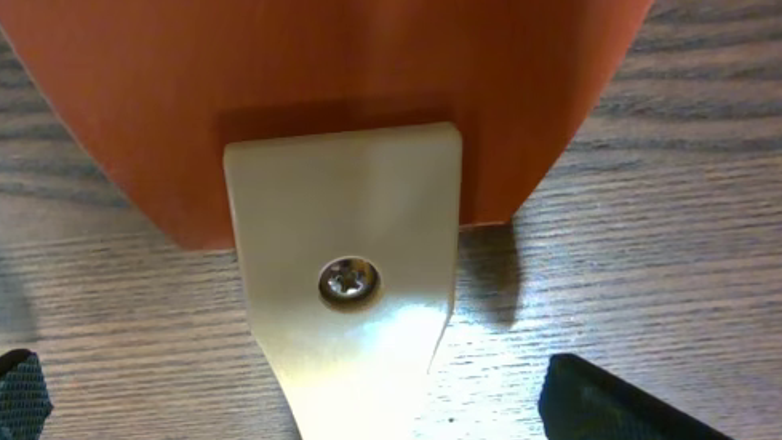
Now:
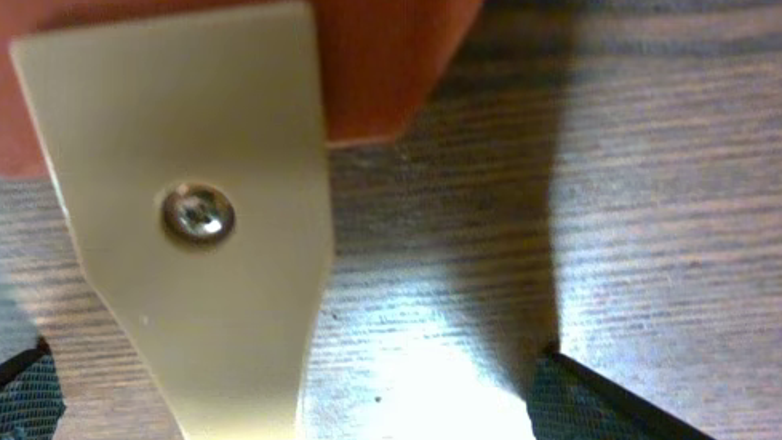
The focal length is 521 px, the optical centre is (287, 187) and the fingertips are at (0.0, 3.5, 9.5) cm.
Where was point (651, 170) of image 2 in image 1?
[686, 235]
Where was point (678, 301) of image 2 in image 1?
[701, 338]
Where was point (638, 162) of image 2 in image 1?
[676, 229]
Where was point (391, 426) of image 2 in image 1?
out of view
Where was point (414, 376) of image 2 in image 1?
[483, 400]
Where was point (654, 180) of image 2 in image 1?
[688, 243]
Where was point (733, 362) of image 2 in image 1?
[743, 386]
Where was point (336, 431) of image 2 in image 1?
out of view
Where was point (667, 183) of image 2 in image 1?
[698, 245]
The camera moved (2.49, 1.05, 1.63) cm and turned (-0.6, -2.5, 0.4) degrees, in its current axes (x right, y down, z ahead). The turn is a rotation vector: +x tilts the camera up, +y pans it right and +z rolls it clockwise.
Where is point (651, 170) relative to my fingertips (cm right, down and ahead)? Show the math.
Match in image 1: (686, 235)
Lens distortion: small
With the camera's turn undone = (686, 235) rotated by (0.6, 2.5, -0.4) degrees = (723, 228)
Parallax in x = 723 - 651 = 72 px
Pixels from centre = 723 - 287 = 436 px
Depth = (focal length × move right - pixels from centre × move ahead) / parallax = (521 × 2.49 - 436 × 1.63) / 72 = (1297.29 - 710.68) / 72 = 586.61 / 72 = 8.1 cm
Right of the camera = (x - centre x) × depth / focal length = (651 - 287) × 8.1 / 521 = 5.7 cm
Down from the camera = (y - centre y) × depth / focal length = (170 - 187) × 8.1 / 521 = -0.3 cm
Offset = (right, down, depth) - fingertips = (5.7, -0.3, 8.1) - (0.0, 3.5, 9.5) = (5.7, -3.8, -1.4) cm
Between the fingers? no
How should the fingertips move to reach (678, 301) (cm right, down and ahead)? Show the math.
Match in image 1: (701, 338)
Lens distortion: small
With the camera's turn undone = (701, 338) rotated by (0.6, 2.5, -0.4) degrees = (739, 334)
Parallax in x = 739 - 678 = 61 px
Pixels from centre = 739 - 287 = 452 px
Depth = (focal length × move right - pixels from centre × move ahead) / parallax = (521 × 2.49 - 452 × 1.63) / 61 = (1297.29 - 736.76) / 61 = 560.53 / 61 = 9.2 cm
Right of the camera = (x - centre x) × depth / focal length = (678 - 287) × 9.2 / 521 = 6.9 cm
Down from the camera = (y - centre y) × depth / focal length = (301 - 187) × 9.2 / 521 = 2.0 cm
Offset = (right, down, depth) - fingertips = (6.9, 2.0, 9.2) - (0.0, 3.5, 9.5) = (6.9, -1.5, -0.3) cm
Between the fingers? no
